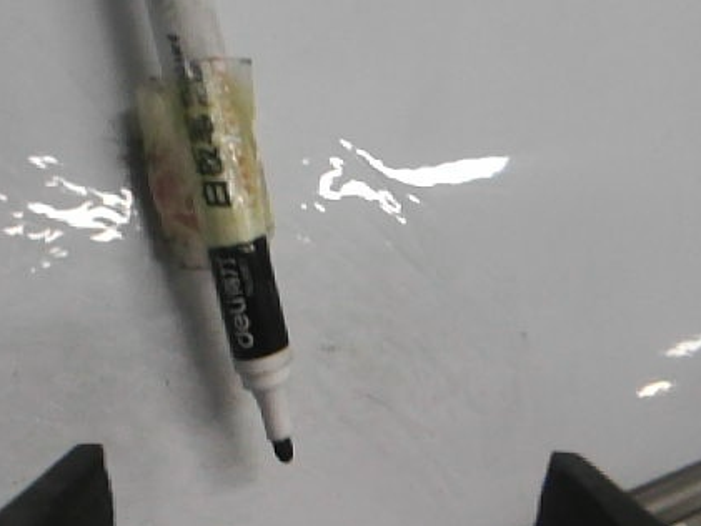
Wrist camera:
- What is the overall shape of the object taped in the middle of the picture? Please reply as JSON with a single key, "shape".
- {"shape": "long cylinder narrowing to a tip"}
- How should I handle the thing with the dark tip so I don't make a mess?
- Hold it by the barrel and keep its uncapped tip away from your skin and clothes.
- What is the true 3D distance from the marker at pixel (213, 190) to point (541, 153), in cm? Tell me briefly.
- Looks like 11.9 cm.
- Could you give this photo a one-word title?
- Marker
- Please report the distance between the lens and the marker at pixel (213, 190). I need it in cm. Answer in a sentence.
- The depth is 18.3 cm.
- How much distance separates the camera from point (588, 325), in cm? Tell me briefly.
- 27.9 cm, roughly.
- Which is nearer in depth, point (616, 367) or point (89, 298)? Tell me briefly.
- Going with point (89, 298).
